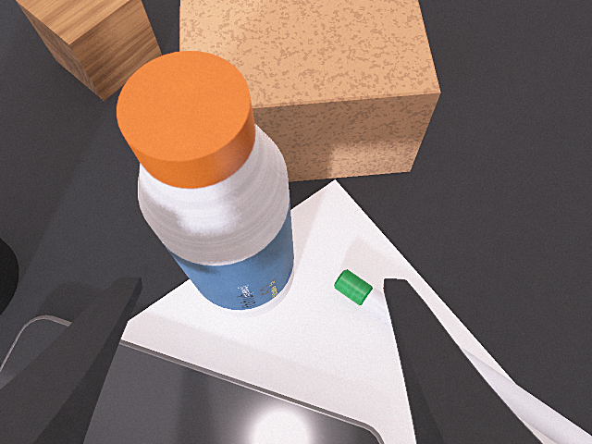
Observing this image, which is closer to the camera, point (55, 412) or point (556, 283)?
point (55, 412)

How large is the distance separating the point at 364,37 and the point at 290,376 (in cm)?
14.0

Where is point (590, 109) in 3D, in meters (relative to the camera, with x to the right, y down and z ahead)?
(0.151, -0.058, 0.254)

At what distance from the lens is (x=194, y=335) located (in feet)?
0.695

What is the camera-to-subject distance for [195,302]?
0.218 meters

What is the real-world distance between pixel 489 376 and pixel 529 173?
0.103 metres

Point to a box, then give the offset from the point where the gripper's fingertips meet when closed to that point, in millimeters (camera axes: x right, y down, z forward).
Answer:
(326, 78), offset (22, -74, 28)

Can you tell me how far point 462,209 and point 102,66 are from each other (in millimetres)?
190

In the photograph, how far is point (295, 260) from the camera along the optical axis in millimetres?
224

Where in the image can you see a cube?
(95,39)

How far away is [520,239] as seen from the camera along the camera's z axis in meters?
0.227

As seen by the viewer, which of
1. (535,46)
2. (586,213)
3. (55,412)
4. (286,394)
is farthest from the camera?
(535,46)

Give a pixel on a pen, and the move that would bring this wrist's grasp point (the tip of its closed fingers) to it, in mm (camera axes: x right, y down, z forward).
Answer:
(500, 383), offset (90, 43, 32)

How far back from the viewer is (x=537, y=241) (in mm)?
226

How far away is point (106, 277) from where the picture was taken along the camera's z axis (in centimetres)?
22.4

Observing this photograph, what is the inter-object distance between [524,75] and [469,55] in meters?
0.031

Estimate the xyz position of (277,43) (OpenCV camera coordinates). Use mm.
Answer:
(-7, -71, 195)

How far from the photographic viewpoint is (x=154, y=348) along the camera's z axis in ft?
0.689

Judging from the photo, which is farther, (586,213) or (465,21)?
(465,21)

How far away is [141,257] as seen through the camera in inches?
8.95

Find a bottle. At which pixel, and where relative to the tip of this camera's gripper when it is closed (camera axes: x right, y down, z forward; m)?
[211, 179], offset (-0.009, -0.029, -0.045)
